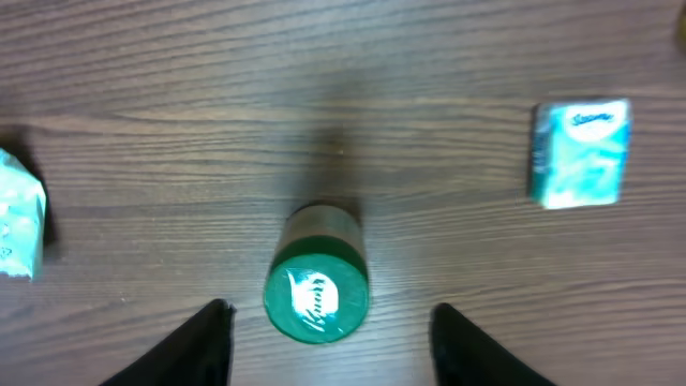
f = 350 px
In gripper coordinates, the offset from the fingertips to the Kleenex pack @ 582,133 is 16.4 cm right, 1.0 cm up and 15.9 cm forward.
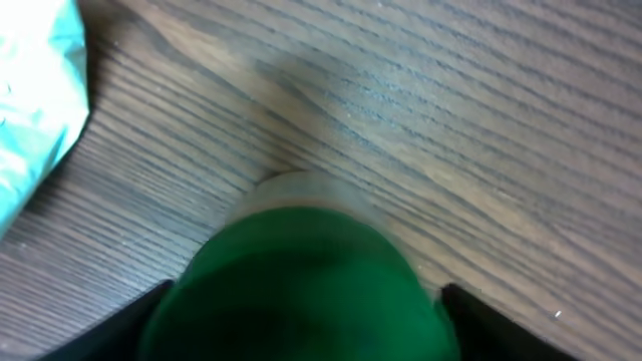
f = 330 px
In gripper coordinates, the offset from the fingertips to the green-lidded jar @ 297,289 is 0.4 cm left, 2.5 cm up and 2.3 cm back.
